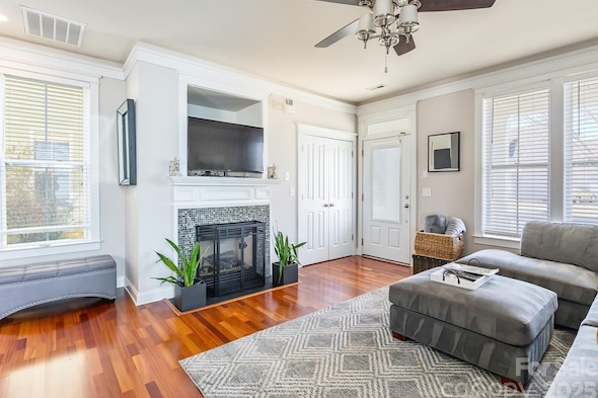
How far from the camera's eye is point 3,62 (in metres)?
3.01

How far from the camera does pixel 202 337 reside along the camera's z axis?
2510 mm

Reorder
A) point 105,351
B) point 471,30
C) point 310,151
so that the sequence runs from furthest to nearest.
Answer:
point 310,151, point 471,30, point 105,351

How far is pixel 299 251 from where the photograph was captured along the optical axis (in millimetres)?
4716

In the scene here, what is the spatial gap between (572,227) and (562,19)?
1.92 meters

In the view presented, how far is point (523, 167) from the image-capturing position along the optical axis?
12.1 ft

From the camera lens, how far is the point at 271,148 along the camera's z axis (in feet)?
14.3

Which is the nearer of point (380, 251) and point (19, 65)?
point (19, 65)

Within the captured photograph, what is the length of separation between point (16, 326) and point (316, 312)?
2.67 meters

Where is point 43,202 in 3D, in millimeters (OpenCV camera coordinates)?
(-2744, 33, 3286)

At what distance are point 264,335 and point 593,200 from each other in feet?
11.8

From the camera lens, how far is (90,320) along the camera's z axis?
2.82 m

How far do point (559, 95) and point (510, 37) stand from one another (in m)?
0.94

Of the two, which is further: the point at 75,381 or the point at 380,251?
the point at 380,251

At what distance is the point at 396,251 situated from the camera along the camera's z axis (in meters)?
4.92

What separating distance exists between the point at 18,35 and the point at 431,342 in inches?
180

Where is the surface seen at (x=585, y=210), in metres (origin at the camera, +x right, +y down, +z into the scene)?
(3.01, 0.12, 3.28)

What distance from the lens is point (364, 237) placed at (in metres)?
5.42

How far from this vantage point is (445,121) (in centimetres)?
434

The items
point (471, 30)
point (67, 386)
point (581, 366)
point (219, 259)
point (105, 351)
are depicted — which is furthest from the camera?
point (219, 259)

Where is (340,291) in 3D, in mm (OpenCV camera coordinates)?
(480, 1083, 3625)

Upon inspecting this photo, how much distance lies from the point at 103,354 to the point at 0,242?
1882 millimetres

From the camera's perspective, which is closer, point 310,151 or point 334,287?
point 334,287
